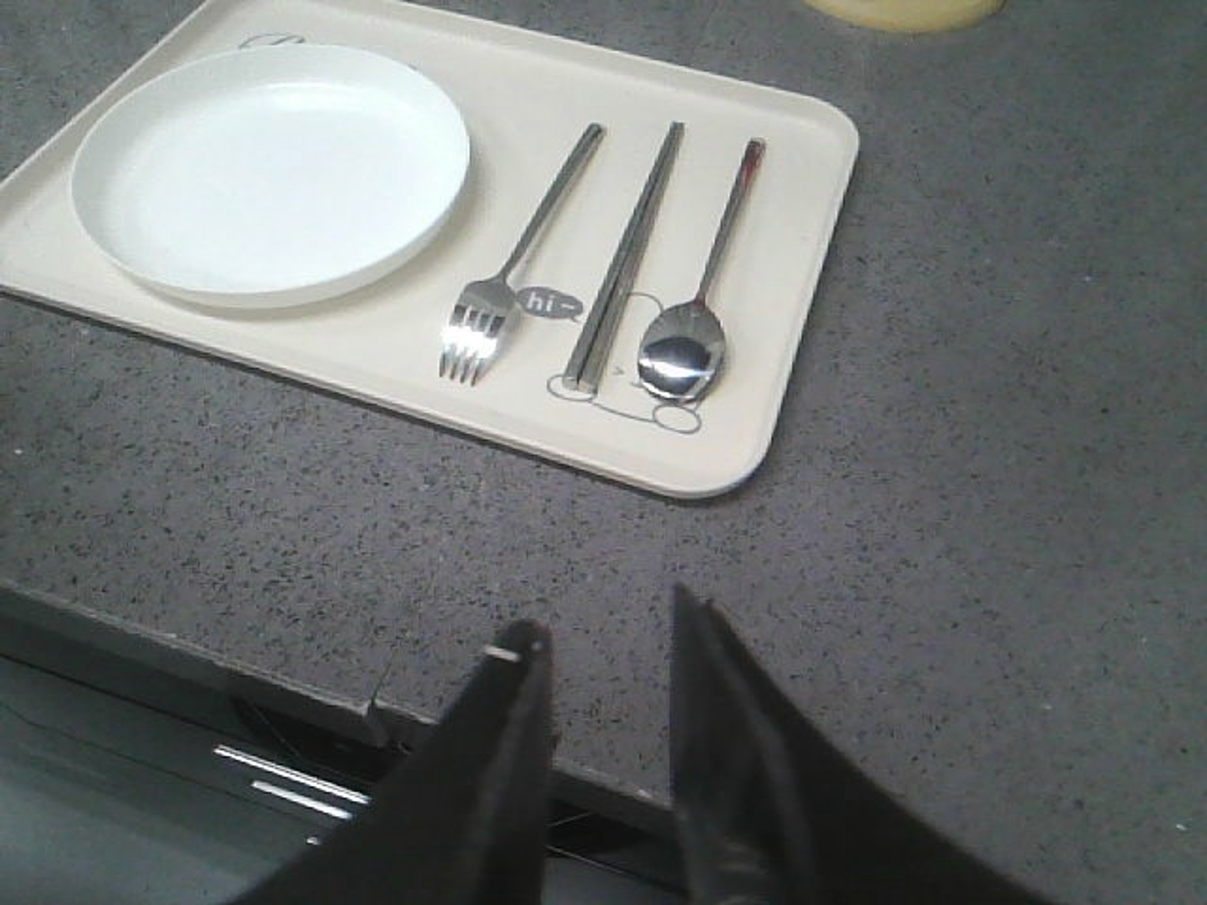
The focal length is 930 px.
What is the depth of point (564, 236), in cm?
44.7
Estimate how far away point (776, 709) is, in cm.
8.8
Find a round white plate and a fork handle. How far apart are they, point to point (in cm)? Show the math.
Round white plate: at (266, 178), depth ≈ 45.9 cm
Fork handle: at (593, 132), depth ≈ 48.8 cm
Difference in the image plane ≈ 16.3 cm
Depth difference = 48.8 - 45.9 = 2.9 cm
Distance = sqrt(difference in the image plane^2 + depth difference^2) = sqrt(16.3^2 + 2.9^2) = 16.6 cm
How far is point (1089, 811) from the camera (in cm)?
30.0
